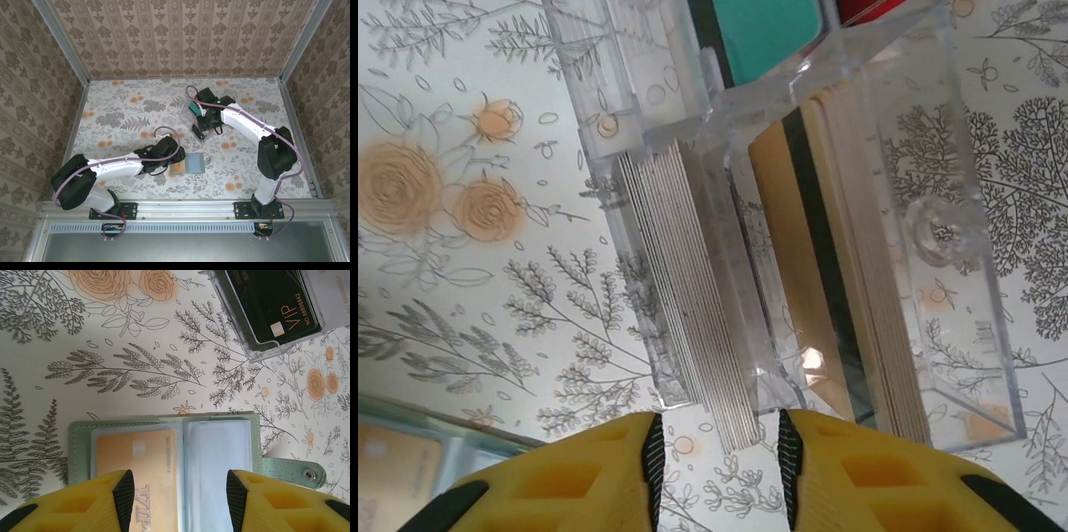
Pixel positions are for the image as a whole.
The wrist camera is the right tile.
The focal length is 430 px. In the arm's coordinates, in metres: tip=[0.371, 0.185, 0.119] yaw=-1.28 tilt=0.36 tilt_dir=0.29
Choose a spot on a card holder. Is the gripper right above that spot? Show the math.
Card holder: pixel (402, 460)
Going straight down, the gripper lands at: (719, 382)
Gap right in the image ≈ -0.147 m
Gap up in the image ≈ -0.060 m
Image right, in the arm's axes = (cos(yaw), sin(yaw)) = (cos(-1.28), sin(-1.28)) = (0.287, -0.958)
Image up, in the arm's axes = (-sin(yaw), cos(yaw)) = (0.958, 0.287)
Move = gap right * image right + gap up * image up = -0.147 * (0.287, -0.958) + (-0.060) * (0.958, 0.287) = (-0.100, 0.124) m
Target = tip + move = (0.371, 0.185) + (-0.100, 0.124) = (0.271, 0.309) m
Distance to move = sqrt((-0.100)^2 + 0.124^2) = 0.159 m
Lined up (within 0.02 m)? 0.159 >= 0.02, so no
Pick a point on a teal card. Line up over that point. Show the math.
Teal card: pixel (769, 33)
Going straight down, the gripper lands at: (719, 382)
Gap right in the image ≈ 0.014 m
Gap up in the image ≈ 0.092 m
Image right, in the arm's axes = (cos(yaw), sin(yaw)) = (cos(-1.28), sin(-1.28)) = (0.287, -0.958)
Image up, in the arm's axes = (-sin(yaw), cos(yaw)) = (0.958, 0.287)
Move = gap right * image right + gap up * image up = 0.014 * (0.287, -0.958) + 0.092 * (0.958, 0.287) = (0.092, 0.013) m
Target = tip + move = (0.371, 0.185) + (0.092, 0.013) = (0.463, 0.198) m
Distance to move = sqrt(0.092^2 + 0.013^2) = 0.093 m
Lined up before moving (within 0.02 m)? 0.093 >= 0.02, so no
